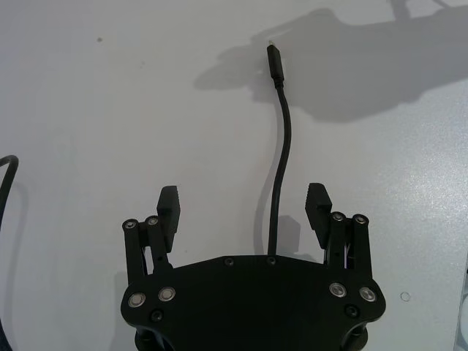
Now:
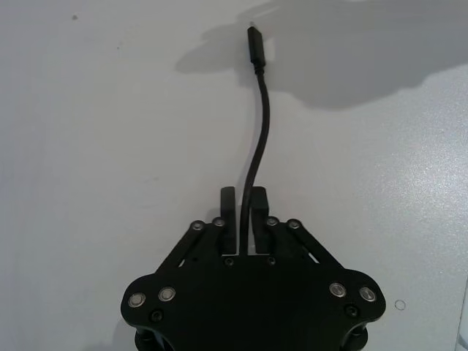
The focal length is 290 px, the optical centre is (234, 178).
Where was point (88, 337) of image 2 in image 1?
[120, 330]
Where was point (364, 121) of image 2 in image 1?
[368, 132]
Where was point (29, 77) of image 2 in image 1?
[59, 94]
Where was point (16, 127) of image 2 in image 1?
[48, 139]
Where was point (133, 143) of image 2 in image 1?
[157, 153]
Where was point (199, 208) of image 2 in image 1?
[220, 212]
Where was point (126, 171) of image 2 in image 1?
[151, 179]
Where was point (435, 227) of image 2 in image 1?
[434, 226]
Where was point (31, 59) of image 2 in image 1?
[60, 77]
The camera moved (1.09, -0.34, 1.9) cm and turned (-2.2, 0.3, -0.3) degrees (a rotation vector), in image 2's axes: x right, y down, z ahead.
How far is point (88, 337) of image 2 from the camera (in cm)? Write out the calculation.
Same point in image 1: (120, 330)
Lens distortion: small
With the camera's turn undone = (120, 330) rotated by (2.2, -0.3, 0.3) degrees = (120, 316)
Parallax in x = 120 - 88 = 32 px
Pixels from centre = 120 - 234 = -114 px
Depth = (focal length * move right - pixels from centre * move ahead) / parallax = (290 * 1.09 - (-114) * 1.9) / 32 = (316.1 - (-216.6)) / 32 = 532.7 / 32 = 16.6 cm
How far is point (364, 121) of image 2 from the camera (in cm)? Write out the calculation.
Same point in image 1: (368, 132)
Lens distortion: small
With the camera's turn undone = (368, 132) rotated by (2.2, -0.3, 0.3) degrees = (367, 121)
Parallax in x = 367 - 364 = 3 px, too small to triangulate
Depth by eye: about 17.9 cm
